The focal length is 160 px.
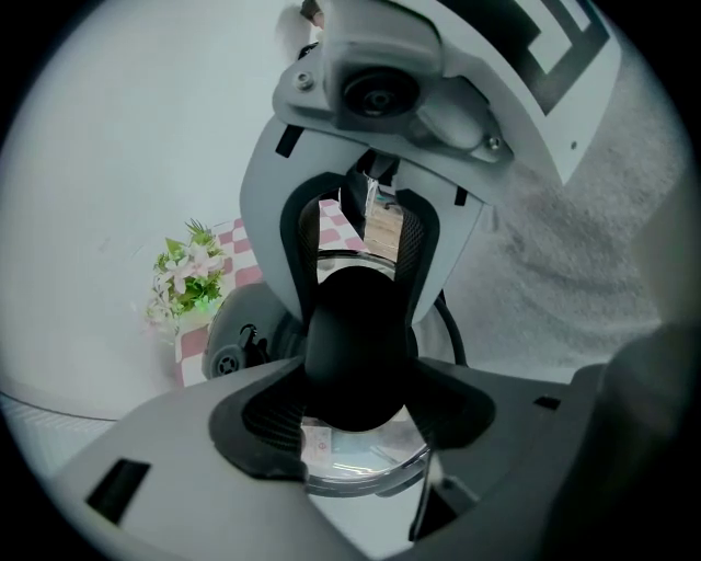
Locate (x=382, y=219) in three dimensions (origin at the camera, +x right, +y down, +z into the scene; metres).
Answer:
(0.375, -0.695, 1.921)

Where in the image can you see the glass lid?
(367, 466)

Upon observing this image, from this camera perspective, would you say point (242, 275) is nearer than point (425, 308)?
No

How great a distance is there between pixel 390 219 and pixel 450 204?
2.049m

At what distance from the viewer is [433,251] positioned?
76 millimetres

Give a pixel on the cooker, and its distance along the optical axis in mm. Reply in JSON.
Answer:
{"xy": [237, 328], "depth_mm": 116}

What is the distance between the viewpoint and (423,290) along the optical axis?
89 millimetres

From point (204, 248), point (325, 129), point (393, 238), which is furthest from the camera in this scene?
point (393, 238)

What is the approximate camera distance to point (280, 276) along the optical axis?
0.263ft

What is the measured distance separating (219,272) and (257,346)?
0.852 ft

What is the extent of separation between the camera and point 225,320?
12.0 cm

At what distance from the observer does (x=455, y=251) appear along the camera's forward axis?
2.96 inches

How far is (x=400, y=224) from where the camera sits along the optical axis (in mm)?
1928

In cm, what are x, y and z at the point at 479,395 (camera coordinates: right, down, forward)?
(4.8, 4.5, 4.5)

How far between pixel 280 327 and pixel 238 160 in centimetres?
75.0

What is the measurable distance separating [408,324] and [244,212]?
0.385ft

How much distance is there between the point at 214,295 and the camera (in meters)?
0.254

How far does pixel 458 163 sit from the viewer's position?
0.050 meters

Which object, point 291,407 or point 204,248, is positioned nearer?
point 291,407
